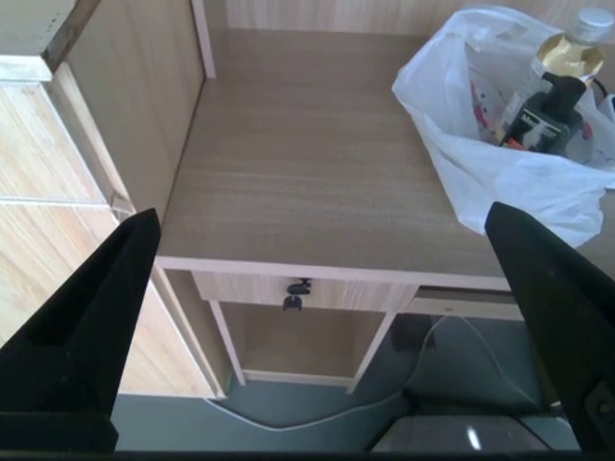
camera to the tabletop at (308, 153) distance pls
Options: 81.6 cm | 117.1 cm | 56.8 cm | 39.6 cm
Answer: 56.8 cm
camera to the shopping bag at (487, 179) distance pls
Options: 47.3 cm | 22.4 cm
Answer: 47.3 cm
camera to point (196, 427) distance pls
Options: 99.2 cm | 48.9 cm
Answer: 99.2 cm
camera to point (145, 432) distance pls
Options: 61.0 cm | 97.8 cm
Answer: 97.8 cm
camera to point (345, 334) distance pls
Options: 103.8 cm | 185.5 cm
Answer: 103.8 cm
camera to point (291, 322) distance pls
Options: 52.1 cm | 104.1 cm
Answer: 104.1 cm
